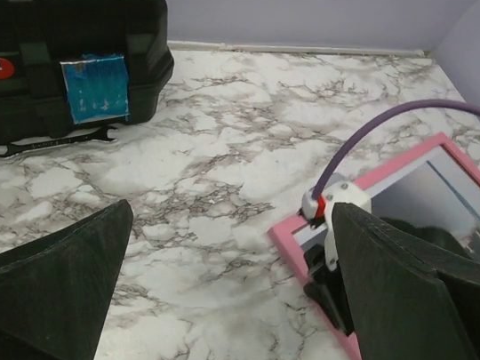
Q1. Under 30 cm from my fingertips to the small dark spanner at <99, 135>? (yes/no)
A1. no

